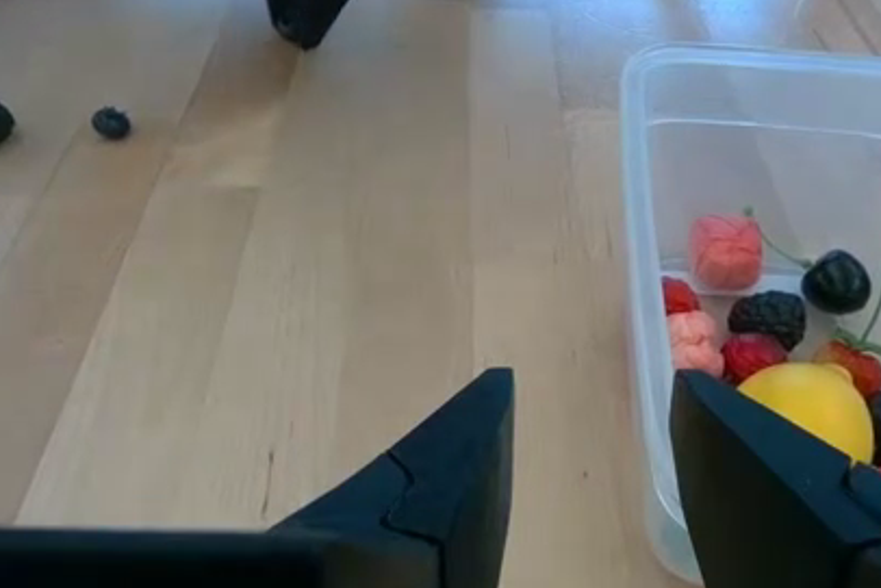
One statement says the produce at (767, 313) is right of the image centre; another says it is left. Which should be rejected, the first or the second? the second
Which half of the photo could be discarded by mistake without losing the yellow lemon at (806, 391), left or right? left
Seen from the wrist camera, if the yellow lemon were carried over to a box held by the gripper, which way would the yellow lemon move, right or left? left
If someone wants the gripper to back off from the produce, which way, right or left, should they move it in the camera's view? left
